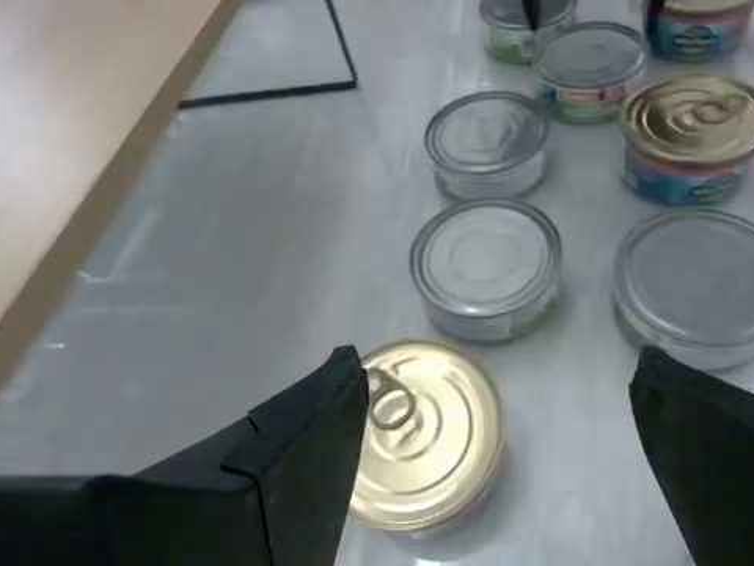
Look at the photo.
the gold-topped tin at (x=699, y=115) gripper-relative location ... 5.5 in right, 1.9 in up, 8.9 in forward.
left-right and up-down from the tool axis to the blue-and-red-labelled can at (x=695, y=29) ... 6.8 in right, 4.3 in up.
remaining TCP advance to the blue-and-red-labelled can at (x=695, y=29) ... 12.8 in.
